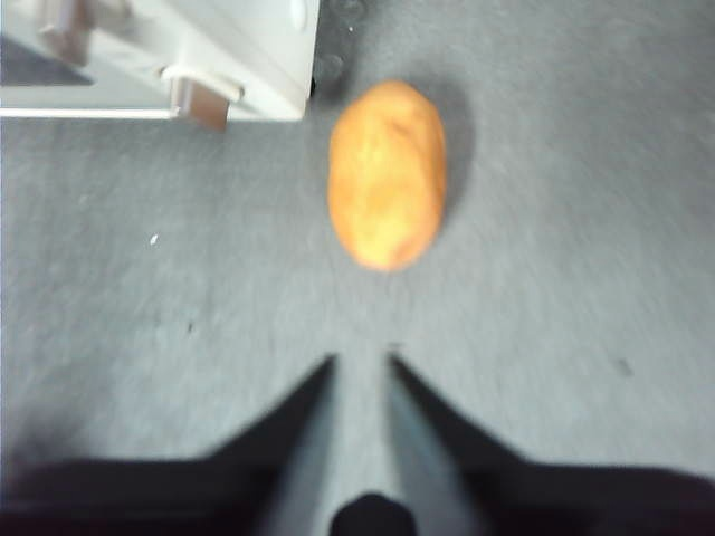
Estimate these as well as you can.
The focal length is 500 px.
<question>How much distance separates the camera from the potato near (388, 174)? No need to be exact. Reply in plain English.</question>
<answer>Measured from the camera, the potato near (388, 174) is 24 cm away.</answer>
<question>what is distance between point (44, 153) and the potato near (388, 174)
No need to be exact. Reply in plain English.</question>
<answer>As the crow flies, point (44, 153) to the potato near (388, 174) is 28 cm.</answer>
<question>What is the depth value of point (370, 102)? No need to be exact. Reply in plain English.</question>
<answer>Along the camera's viewing axis, point (370, 102) is 24 cm out.</answer>
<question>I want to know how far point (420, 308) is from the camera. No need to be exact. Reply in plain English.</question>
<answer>Seen from the camera, point (420, 308) lies at a depth of 28 cm.</answer>
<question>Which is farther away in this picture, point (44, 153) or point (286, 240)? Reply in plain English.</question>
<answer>Comparing point (286, 240) and point (44, 153), the more distant object is point (44, 153).</answer>
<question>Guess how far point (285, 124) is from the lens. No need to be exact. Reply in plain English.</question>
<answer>Point (285, 124) lies at roughly 32 cm from the camera.</answer>
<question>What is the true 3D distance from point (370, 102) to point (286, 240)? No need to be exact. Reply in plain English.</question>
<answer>The distance of point (370, 102) from point (286, 240) is about 10 cm.</answer>
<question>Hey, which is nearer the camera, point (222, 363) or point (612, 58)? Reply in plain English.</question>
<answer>Looking at point (222, 363) and point (612, 58), what sits nearer the lens is point (612, 58).</answer>
